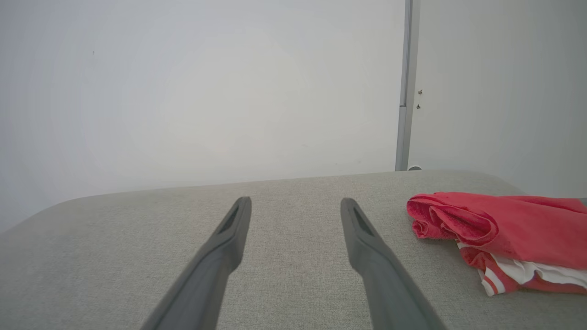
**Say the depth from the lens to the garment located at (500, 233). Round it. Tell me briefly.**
Approximately 0.19m.

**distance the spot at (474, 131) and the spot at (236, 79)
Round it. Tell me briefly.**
Best guess: 0.68m.

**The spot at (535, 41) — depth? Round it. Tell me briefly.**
Looks like 0.53m.

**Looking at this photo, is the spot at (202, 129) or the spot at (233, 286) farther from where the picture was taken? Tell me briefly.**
Farther: the spot at (202, 129)

